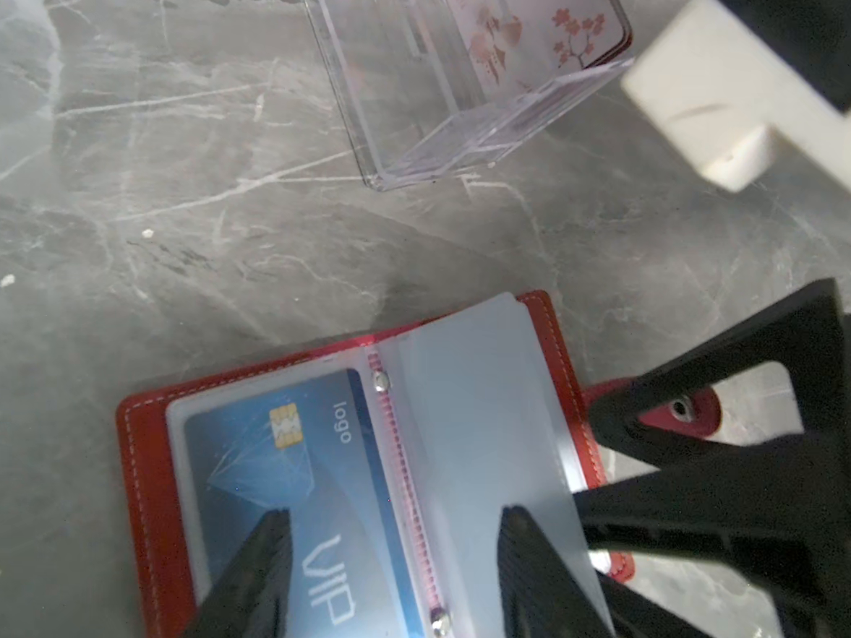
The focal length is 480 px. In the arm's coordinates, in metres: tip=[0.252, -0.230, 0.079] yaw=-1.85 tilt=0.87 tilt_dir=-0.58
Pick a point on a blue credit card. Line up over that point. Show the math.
Blue credit card: at (285, 448)
Where the gripper would land: (331, 507)
Gap right in the picture: about -0.016 m
Gap up in the picture: about 0.015 m
Picture right, in the arm's axes = (cos(yaw), sin(yaw)) = (cos(-1.85), sin(-1.85)) = (-0.276, -0.961)
Picture up, in the arm's axes = (-sin(yaw), cos(yaw)) = (0.961, -0.276)
Move = gap right * picture right + gap up * picture up = -0.016 * (-0.276, -0.961) + 0.015 * (0.961, -0.276) = (0.019, 0.011) m
Target = tip + move = (0.252, -0.230) + (0.019, 0.011) = (0.271, -0.219) m
Length of the move = sqrt(0.019^2 + 0.011^2) = 0.022 m
Lined up already (within 0.02 m)? 0.022 >= 0.02, so no
